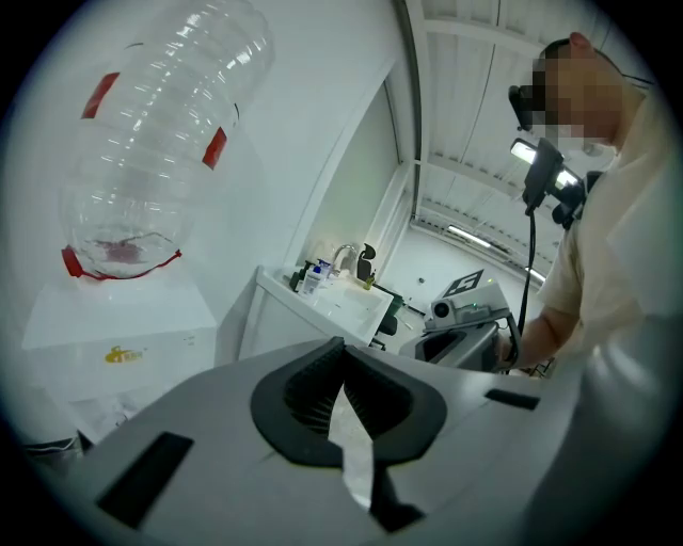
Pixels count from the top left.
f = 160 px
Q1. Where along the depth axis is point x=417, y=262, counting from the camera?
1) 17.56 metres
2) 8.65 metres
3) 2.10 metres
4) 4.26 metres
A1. 4

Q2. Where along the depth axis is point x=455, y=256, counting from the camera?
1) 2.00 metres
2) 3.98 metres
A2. 2

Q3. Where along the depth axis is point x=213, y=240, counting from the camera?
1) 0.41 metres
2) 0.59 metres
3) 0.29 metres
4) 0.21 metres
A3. 1

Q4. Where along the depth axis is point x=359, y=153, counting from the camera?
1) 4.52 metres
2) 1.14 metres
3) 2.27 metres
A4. 2

